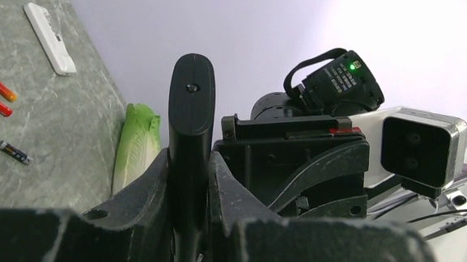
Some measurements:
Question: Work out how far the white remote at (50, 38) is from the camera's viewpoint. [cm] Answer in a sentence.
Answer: In camera coordinates, the white remote at (50, 38) has a depth of 53.6 cm.

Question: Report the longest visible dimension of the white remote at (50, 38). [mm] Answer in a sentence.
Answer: At full length, the white remote at (50, 38) measures close to 134 mm.

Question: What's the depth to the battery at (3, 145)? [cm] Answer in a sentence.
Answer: The camera is separated from the battery at (3, 145) by 35.4 cm.

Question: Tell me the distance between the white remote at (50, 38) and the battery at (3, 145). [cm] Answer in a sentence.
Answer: The distance of the white remote at (50, 38) from the battery at (3, 145) is about 25.1 cm.

